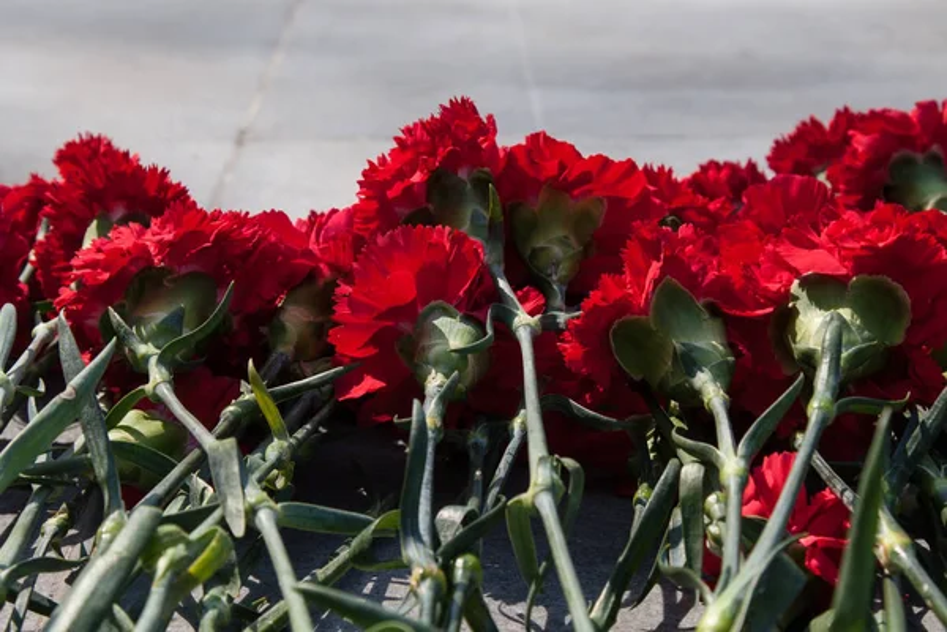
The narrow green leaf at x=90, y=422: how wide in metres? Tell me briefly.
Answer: 0.007 metres, roughly.
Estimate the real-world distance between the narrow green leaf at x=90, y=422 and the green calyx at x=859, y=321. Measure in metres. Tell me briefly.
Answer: Close to 0.209 metres.
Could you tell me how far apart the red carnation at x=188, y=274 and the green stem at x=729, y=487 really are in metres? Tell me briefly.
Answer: It's about 0.185 metres.
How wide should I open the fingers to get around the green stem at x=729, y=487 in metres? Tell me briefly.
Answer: Probably around 0.005 metres.
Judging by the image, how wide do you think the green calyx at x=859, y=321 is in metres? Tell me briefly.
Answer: That'd be about 0.035 metres.
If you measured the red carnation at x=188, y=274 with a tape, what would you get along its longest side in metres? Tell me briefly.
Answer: 0.074 metres.
